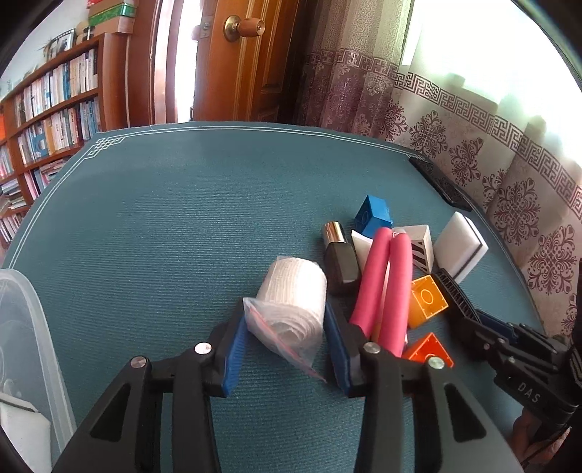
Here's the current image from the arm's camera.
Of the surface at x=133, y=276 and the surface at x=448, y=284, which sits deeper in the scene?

The surface at x=448, y=284

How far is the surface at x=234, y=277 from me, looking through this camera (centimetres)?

14.9 centimeters

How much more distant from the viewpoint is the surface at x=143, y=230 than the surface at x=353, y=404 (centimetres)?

5.8 centimeters

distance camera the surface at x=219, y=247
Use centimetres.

16.4 centimeters

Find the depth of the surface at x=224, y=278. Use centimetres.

14.7 centimeters

